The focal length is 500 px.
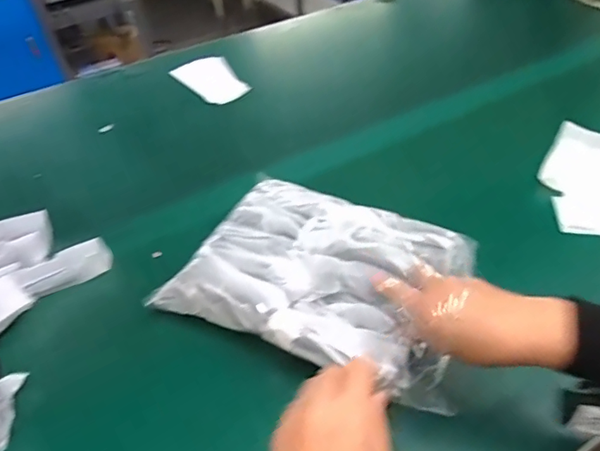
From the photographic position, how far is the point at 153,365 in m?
0.662

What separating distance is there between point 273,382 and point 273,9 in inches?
92.41

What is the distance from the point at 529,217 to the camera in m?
1.086

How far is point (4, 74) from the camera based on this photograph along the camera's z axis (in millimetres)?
2027

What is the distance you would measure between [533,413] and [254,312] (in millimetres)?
276

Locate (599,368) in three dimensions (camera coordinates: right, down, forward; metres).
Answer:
(0.212, 0.102, 0.353)

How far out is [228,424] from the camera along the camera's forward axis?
2.151 ft

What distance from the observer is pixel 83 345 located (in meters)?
0.630

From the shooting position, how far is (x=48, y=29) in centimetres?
205.2

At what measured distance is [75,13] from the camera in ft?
6.962

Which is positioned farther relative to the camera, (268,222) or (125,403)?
(125,403)

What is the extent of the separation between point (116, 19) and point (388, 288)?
2.208 meters

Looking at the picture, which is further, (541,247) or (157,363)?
(541,247)

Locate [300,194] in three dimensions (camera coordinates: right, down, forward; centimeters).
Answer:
(0.1, -3.8, 61.5)

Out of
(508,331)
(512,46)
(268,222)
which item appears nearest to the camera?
(508,331)

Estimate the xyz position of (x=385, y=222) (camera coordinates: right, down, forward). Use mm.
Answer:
(95, -3, 552)

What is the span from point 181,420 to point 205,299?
232 mm

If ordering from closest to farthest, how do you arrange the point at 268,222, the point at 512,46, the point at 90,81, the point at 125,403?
the point at 268,222 → the point at 125,403 → the point at 90,81 → the point at 512,46

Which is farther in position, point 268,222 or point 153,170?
point 153,170

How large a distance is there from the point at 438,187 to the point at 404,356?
3.105 feet

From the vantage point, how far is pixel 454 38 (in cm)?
173.8

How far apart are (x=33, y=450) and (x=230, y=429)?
230 millimetres

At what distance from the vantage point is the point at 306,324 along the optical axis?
471 mm
